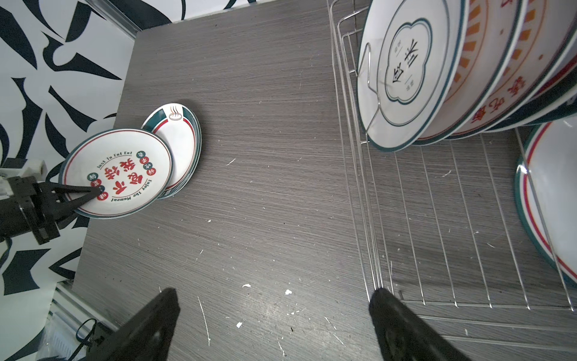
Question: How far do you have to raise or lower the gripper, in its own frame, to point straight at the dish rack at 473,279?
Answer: Down: 0.114 m.

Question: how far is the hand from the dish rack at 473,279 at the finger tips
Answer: 0.281 m.

